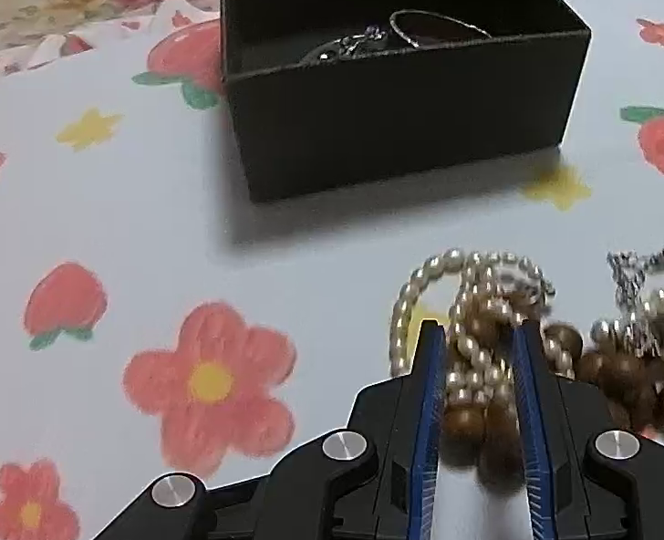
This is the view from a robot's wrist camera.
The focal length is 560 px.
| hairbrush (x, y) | Not in frame. |
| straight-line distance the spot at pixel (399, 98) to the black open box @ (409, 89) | 0.5 cm. |
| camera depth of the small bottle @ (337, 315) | Not in frame. |
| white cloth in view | Yes. |
